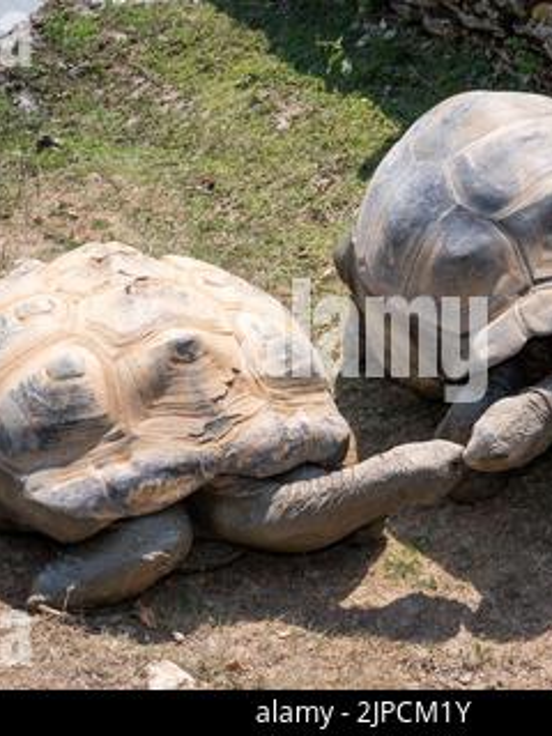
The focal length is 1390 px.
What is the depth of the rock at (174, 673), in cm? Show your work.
Edge pixels: (145, 680), (195, 679)
Real size ≈ 16.5 cm
Apparent size = √((195 - 145)² + (680 - 679)²) = 50 px
Distance = focal length · real size / apparent size = 1390 · 16.5 / 50 = 458.7 cm
